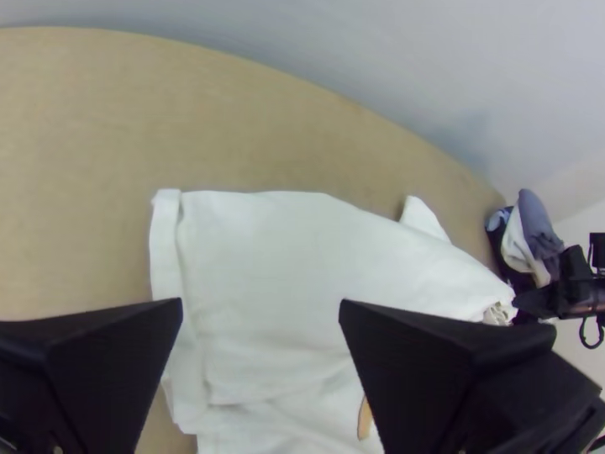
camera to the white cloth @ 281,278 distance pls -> 22.7 cm
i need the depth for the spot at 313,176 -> 29.8 cm
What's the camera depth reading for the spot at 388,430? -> 6.8 cm
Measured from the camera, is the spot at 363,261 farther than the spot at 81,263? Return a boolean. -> True
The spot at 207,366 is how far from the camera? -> 17.8 cm
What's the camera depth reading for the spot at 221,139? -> 25.2 cm
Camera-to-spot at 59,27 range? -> 18.5 cm
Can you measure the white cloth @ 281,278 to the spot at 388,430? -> 16.7 cm
